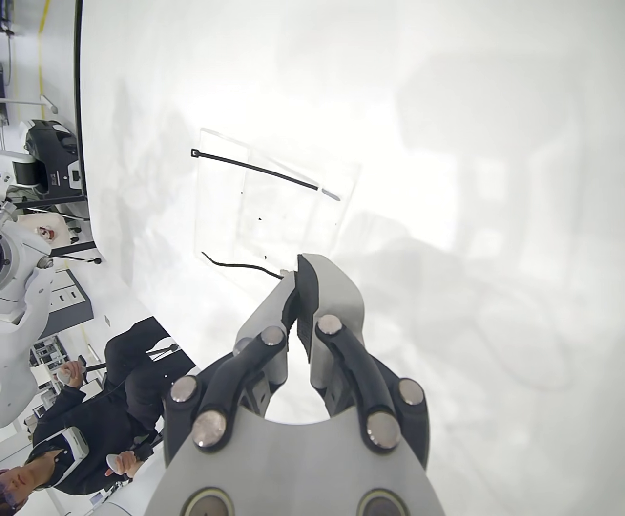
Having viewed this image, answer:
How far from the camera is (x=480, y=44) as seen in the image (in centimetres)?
9.3

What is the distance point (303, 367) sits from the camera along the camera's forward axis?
21.2 cm

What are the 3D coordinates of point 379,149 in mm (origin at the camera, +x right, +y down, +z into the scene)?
(39, -54, 128)

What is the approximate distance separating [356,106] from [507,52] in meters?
0.070

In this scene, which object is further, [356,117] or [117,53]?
[117,53]

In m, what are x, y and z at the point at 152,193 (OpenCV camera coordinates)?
(-0.181, -0.063, 0.271)

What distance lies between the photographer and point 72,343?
2.926 m

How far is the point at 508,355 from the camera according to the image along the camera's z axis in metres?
0.120

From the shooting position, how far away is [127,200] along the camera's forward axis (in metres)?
0.311

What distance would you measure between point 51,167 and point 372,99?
219.1 cm

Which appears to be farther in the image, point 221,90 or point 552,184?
point 221,90

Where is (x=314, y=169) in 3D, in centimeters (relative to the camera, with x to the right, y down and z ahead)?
(0.4, -5.1, 15.3)

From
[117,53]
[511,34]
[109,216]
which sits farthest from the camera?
[109,216]

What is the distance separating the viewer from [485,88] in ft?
0.318

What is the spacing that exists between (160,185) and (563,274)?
12.99 inches

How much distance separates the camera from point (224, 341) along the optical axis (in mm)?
274

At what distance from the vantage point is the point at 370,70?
0.120 metres

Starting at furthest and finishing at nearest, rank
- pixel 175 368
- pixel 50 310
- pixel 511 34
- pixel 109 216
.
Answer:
pixel 50 310 > pixel 175 368 > pixel 109 216 > pixel 511 34

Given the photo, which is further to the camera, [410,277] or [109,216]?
[109,216]

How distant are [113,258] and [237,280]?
32.1cm

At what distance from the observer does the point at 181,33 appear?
183 millimetres

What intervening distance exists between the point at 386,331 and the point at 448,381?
0.047m

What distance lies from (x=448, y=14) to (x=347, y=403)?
0.531 ft
